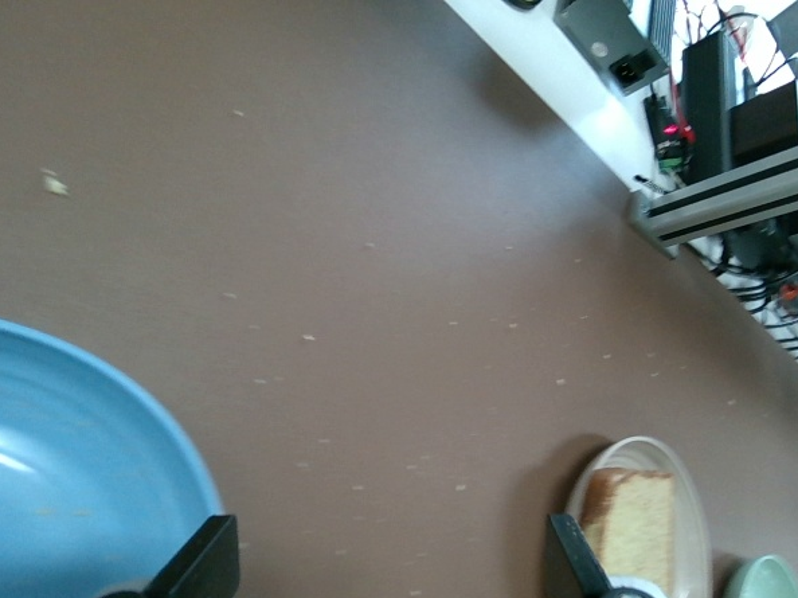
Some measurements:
1. When adding a border on one side to centre the blue plate near (104, 487), which side is left without a border, left or right?
Right
2. To reach the blue plate near (104, 487) from the image centre, should the gripper move towards or away from the image's left edge?
Towards
